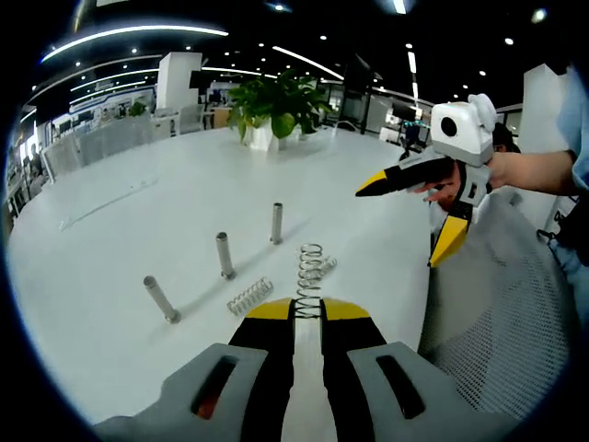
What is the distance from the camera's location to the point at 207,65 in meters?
3.716

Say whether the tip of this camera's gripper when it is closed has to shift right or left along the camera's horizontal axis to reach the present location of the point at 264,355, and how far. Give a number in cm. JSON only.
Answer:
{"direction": "left", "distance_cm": 1.6}

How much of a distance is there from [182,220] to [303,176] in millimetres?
314

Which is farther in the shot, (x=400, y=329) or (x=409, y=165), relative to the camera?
(x=409, y=165)

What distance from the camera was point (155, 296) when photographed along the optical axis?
0.115 m

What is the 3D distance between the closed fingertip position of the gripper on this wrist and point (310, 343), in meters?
0.069

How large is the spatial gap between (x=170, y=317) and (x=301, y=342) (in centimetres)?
12.6

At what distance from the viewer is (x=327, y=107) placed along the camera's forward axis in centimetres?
58.1

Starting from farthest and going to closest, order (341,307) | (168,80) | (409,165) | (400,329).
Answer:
1. (168,80)
2. (409,165)
3. (400,329)
4. (341,307)

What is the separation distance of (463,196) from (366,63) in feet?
6.774

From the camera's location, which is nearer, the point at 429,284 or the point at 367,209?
the point at 429,284

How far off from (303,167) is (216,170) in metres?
0.246

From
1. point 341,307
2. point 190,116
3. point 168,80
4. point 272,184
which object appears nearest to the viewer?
point 341,307

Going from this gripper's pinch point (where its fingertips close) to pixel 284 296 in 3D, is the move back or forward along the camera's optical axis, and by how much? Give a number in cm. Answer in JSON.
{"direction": "forward", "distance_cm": 7.7}

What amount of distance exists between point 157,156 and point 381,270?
30.25 inches

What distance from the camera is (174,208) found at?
0.979ft

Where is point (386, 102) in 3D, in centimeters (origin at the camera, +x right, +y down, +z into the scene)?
(253.9, -334.8, 475.8)

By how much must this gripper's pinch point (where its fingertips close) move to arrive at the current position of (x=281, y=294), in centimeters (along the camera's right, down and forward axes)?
(-2.6, 2.7, 8.0)

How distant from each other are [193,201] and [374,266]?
32.7 cm

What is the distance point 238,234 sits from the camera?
10.58 inches

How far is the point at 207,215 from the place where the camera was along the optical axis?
11.59 inches

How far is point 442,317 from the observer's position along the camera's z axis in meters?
0.173

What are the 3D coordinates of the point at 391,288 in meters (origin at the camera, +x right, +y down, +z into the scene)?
(0.112, 0.094, 0.215)

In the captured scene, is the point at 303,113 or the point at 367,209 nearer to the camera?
the point at 367,209

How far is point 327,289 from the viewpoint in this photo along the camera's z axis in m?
0.207

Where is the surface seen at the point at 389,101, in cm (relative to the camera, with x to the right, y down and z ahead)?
(261.4, -336.7, 470.5)

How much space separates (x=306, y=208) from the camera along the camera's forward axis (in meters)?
0.357
